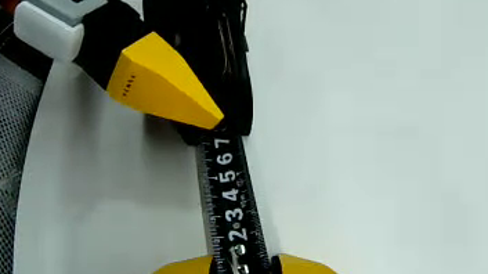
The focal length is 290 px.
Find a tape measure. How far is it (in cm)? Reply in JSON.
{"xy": [231, 215], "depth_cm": 11.7}
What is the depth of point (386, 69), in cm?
18.8
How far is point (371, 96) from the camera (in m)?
0.176
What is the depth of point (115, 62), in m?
0.107
